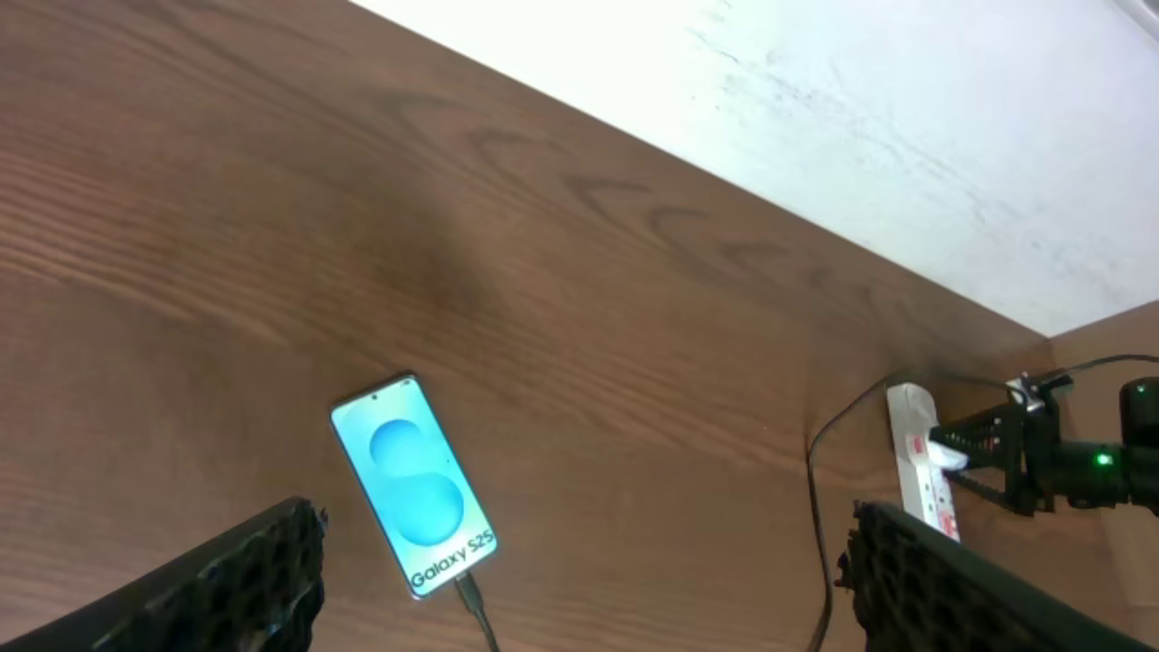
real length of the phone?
~0.145 meters.

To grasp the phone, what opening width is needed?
~0.064 meters.

